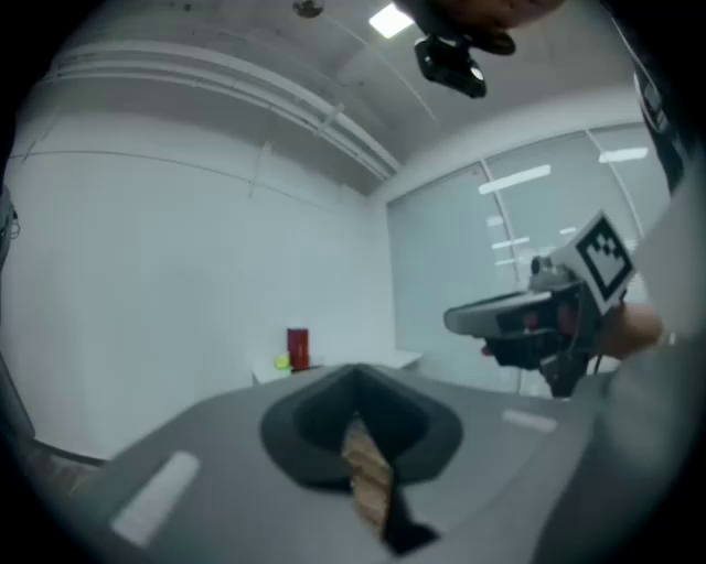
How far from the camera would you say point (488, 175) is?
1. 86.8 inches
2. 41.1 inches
2. 41.1 inches
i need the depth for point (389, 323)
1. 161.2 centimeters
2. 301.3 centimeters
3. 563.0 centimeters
1. 161.2 centimeters
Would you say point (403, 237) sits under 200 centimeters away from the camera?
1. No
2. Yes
2. Yes
